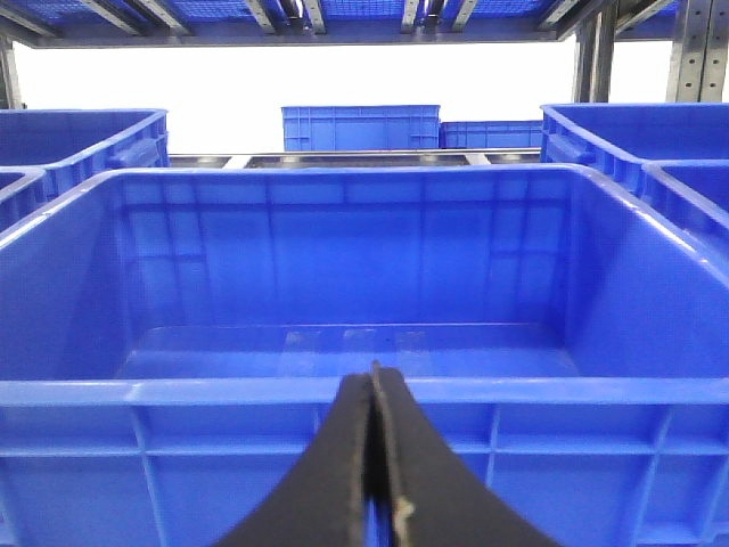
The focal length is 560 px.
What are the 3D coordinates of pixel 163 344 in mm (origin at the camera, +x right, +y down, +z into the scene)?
(-191, 78, 522)

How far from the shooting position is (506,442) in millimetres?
216

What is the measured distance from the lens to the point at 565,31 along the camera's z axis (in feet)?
6.123

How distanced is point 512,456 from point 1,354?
303 millimetres

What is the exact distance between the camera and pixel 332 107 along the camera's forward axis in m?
1.445

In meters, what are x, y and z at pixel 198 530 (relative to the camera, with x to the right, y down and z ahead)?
(-0.074, 0.116, 0.243)

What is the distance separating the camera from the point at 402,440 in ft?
0.280

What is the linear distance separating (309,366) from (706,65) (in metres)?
1.216

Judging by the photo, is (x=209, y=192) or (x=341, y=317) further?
(x=341, y=317)

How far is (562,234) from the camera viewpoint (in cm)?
49.9

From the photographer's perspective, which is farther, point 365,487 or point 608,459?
point 608,459

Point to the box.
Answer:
(172, 391)

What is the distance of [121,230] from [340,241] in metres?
0.193

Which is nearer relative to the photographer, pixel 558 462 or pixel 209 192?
pixel 558 462

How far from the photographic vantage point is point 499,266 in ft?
1.702

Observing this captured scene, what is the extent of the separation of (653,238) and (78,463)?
0.337 metres

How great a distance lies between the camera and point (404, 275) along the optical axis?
0.523 metres

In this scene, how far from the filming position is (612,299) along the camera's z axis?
412 mm
